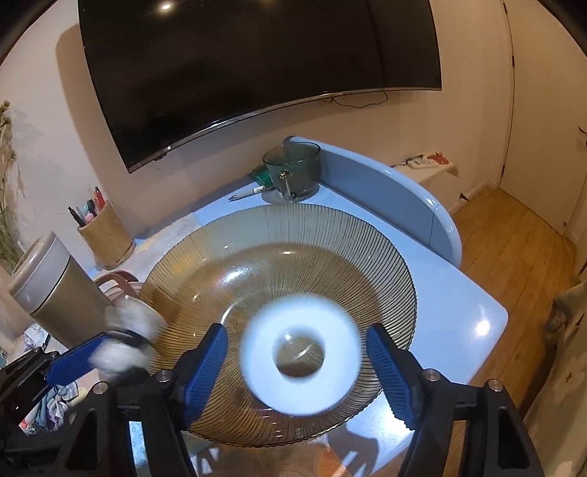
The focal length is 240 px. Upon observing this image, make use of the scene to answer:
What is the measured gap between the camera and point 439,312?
0.743ft

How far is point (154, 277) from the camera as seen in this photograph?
0.239 m

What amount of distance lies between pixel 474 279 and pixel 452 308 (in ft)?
3.839

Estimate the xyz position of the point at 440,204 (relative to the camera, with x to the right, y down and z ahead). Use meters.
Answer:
(0.194, -0.050, 0.273)

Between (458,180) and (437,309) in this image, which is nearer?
(437,309)

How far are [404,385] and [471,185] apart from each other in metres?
2.009

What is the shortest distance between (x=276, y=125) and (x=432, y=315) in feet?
1.727

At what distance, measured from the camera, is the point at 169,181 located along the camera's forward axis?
0.480 meters

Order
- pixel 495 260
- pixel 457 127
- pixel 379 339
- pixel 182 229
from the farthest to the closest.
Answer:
pixel 495 260 → pixel 457 127 → pixel 182 229 → pixel 379 339

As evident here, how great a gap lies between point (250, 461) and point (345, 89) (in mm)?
660

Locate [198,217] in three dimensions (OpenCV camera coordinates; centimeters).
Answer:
(-19.6, -4.6, 46.4)

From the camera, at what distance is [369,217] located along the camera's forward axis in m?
0.374

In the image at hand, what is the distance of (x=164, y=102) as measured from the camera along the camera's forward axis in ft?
1.036

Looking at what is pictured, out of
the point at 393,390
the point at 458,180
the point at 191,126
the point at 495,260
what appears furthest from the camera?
the point at 458,180

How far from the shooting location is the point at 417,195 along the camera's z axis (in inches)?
11.23

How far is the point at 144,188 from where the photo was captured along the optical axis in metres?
0.453

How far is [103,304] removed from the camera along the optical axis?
156mm

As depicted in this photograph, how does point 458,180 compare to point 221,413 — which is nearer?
point 221,413

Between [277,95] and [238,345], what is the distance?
0.440 meters

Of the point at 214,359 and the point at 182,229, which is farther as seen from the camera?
the point at 182,229

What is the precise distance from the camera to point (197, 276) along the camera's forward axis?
0.935 ft

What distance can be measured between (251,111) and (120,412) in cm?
46.8

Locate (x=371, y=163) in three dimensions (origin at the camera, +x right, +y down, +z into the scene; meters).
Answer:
(0.119, -0.118, 0.345)
